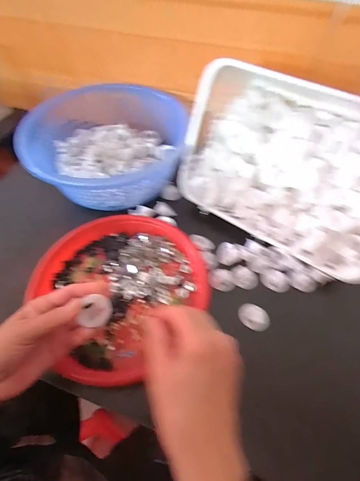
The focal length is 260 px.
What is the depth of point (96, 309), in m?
0.273
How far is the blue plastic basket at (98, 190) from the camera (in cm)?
47.5
